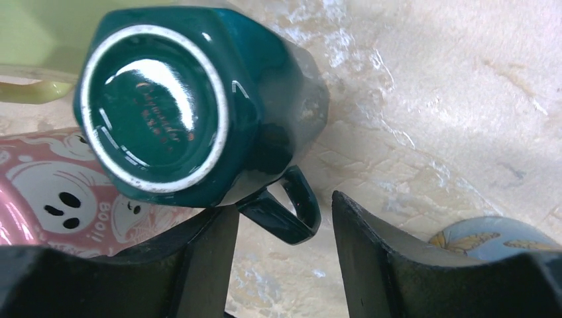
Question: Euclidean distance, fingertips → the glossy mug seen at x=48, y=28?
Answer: roughly 0.128 metres

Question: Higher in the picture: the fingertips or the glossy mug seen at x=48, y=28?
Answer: the glossy mug seen at x=48, y=28

